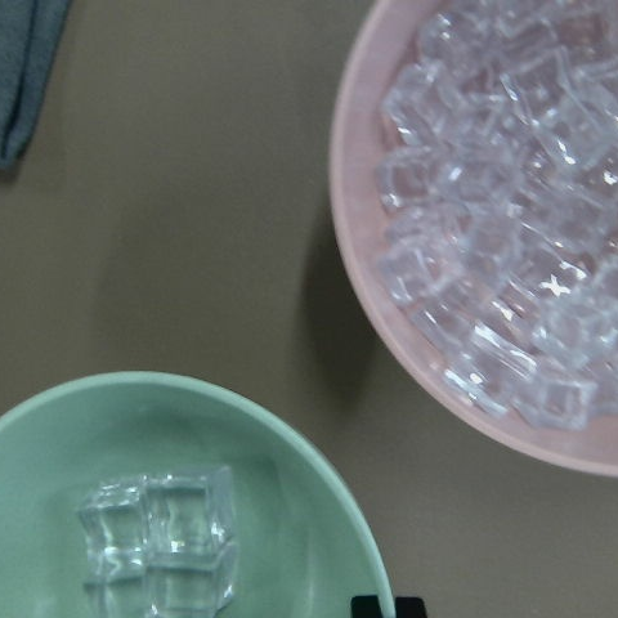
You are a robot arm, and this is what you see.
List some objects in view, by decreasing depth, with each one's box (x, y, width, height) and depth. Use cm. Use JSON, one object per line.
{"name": "clear ice cube", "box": [376, 147, 62, 64], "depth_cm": 23.5}
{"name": "clear ice cube", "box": [501, 48, 69, 76], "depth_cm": 23.0}
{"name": "clear ice cube", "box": [382, 62, 80, 83], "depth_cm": 22.9}
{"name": "clear ice cube", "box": [377, 236, 84, 69], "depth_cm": 22.4}
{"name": "clear ice cube", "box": [515, 358, 82, 72], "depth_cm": 21.3}
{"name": "clear ice cube", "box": [444, 324, 92, 93], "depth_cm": 20.9}
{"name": "clear ice cube", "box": [145, 467, 88, 88], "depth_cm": 18.7}
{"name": "clear ice cube", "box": [147, 543, 90, 75], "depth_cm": 18.6}
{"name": "clear ice cube", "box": [79, 480, 68, 101], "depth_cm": 18.4}

